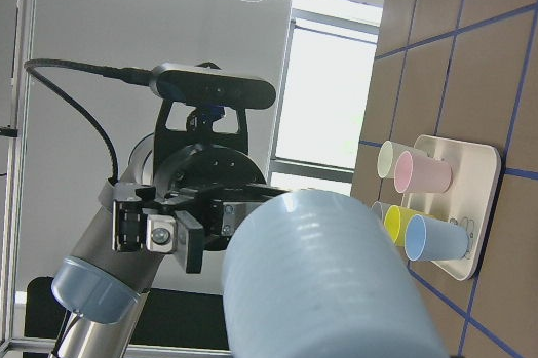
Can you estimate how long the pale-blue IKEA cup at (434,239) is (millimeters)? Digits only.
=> 100
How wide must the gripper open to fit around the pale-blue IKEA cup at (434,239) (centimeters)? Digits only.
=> 6.4
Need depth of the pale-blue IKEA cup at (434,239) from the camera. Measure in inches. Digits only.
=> 29.6
